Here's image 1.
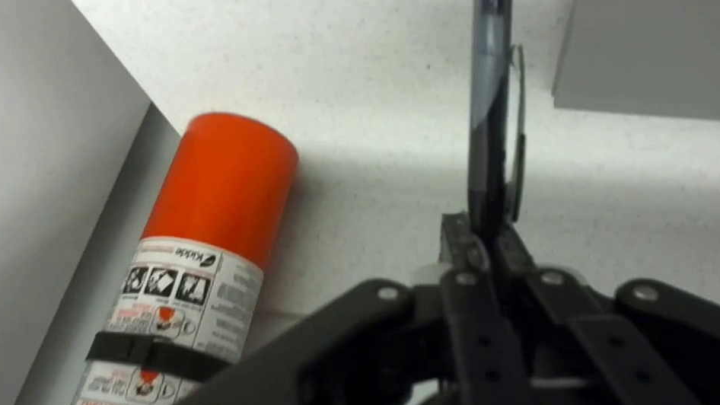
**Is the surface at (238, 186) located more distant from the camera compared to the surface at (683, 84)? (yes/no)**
Yes

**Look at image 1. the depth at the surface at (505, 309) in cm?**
14 cm

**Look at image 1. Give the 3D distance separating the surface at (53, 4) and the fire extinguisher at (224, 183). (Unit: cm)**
16 cm

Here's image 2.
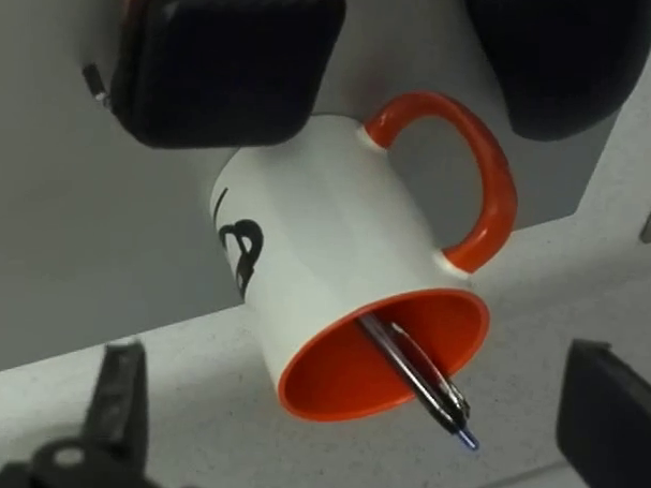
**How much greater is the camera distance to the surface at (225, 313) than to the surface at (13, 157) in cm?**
15 cm

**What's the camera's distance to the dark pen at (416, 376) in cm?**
32 cm

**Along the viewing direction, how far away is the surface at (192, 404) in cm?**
50 cm

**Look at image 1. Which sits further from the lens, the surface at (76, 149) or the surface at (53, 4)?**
The surface at (76, 149)

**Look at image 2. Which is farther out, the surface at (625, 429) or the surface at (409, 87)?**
The surface at (409, 87)

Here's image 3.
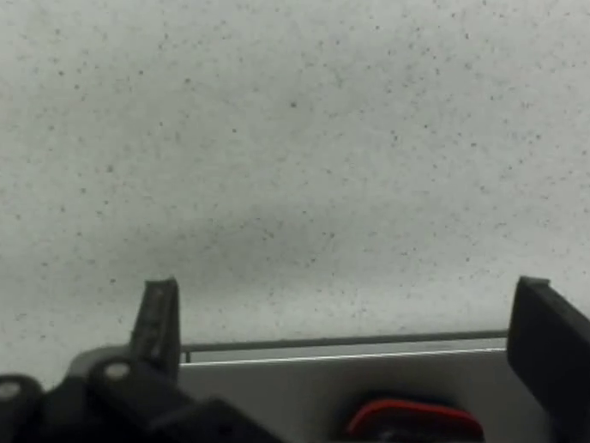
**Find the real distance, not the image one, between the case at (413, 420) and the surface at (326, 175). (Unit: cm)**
13 cm

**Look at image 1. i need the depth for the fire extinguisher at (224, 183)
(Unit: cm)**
36 cm

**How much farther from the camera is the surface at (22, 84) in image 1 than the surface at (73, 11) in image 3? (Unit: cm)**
10 cm

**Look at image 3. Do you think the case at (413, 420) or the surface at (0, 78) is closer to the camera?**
The surface at (0, 78)

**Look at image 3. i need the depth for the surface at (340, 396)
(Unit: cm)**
34 cm

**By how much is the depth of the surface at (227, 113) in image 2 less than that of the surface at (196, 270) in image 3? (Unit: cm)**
4 cm

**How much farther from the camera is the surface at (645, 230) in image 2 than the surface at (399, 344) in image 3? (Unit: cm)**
19 cm

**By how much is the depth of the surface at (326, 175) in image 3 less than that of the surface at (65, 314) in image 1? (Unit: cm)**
14 cm

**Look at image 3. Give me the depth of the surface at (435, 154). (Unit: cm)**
31 cm

